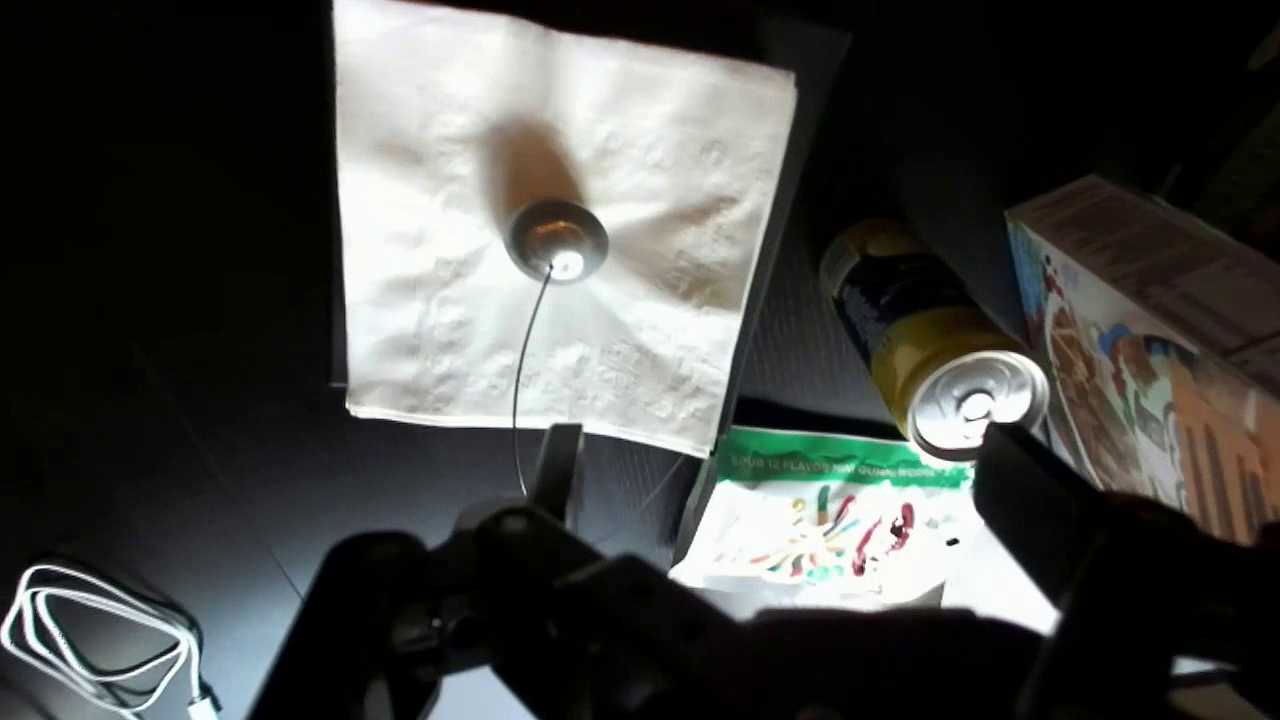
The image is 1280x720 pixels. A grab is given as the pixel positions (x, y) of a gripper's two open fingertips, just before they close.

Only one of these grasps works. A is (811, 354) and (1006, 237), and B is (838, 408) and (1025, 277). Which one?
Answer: B

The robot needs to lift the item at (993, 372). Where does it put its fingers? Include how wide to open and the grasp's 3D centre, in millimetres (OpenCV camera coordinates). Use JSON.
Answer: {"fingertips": [[862, 413], [1027, 306]], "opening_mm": 78, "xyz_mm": [125, -1, 308]}

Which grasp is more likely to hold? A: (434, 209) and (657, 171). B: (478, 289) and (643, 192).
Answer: B

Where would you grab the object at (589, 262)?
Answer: [[547, 165], [563, 295]]

